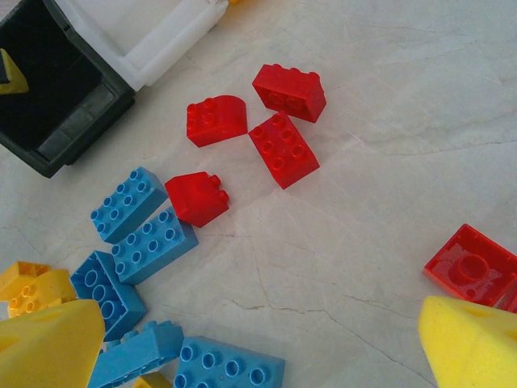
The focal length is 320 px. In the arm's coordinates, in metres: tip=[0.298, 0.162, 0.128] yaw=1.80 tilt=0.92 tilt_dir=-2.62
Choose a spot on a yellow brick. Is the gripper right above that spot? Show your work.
Yellow brick: pixel (27, 280)
Spot straight below the gripper: (326, 323)
Gap right in the picture ≈ -0.250 m
Gap up in the picture ≈ 0.037 m
Picture right, in the arm's axes = (cos(yaw), sin(yaw)) = (cos(1.80), sin(1.80)) = (-0.227, 0.974)
Picture up, in the arm's axes = (-sin(yaw), cos(yaw)) = (-0.974, -0.227)
Move = gap right × picture right + gap up × picture up = -0.250 × (-0.227, 0.974) + 0.037 × (-0.974, -0.227) = (0.021, -0.252) m
Target = tip + move = (0.298, 0.162) + (0.021, -0.252) = (0.319, -0.090) m
Distance to move = √(0.021² + (-0.252)²) = 0.253 m
Lined up (within 0.02 m)? 0.253 ≥ 0.02, so no
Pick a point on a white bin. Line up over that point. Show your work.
White bin: pixel (153, 32)
Spot straight below the gripper: (326, 323)
Gap right in the picture ≈ -0.123 m
Gap up in the picture ≈ 0.244 m
Picture right, in the arm's axes = (cos(yaw), sin(yaw)) = (cos(1.80), sin(1.80)) = (-0.227, 0.974)
Picture up, in the arm's axes = (-sin(yaw), cos(yaw)) = (-0.974, -0.227)
Move = gap right × picture right + gap up × picture up = -0.123 × (-0.227, 0.974) + 0.244 × (-0.974, -0.227) = (-0.210, -0.175) m
Target = tip + move = (0.298, 0.162) + (-0.210, -0.175) = (0.088, -0.013) m
Distance to move = √((-0.210)² + (-0.175)²) = 0.273 m
Lined up before the move (within 0.02 m)? 0.273 ≥ 0.02, so no
